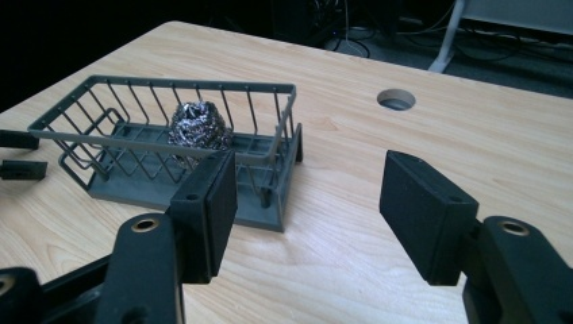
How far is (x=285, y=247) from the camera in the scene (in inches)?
10.56

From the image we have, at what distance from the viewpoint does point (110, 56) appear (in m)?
0.577

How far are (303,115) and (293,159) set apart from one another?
11.6 cm

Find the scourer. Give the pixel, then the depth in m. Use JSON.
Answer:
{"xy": [197, 126], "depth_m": 0.243}

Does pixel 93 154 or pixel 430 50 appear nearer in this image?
pixel 93 154

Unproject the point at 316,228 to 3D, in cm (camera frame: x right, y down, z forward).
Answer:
(2.9, 6.3, 27.7)

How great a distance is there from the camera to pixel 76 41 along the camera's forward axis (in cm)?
84.1

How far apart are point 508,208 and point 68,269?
1.372ft

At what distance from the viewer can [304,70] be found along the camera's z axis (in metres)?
0.467

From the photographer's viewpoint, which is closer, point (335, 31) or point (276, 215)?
point (276, 215)

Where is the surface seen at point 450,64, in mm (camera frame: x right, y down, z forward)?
(911, -541, 1615)

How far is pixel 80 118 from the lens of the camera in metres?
0.444

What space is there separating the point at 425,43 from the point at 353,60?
155.2 centimetres

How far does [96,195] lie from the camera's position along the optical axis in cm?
32.4

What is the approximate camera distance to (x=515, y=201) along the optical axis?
0.901 feet

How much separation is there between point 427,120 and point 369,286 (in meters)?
0.222

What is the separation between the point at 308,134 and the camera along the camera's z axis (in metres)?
0.367

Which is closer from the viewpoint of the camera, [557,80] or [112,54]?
[112,54]
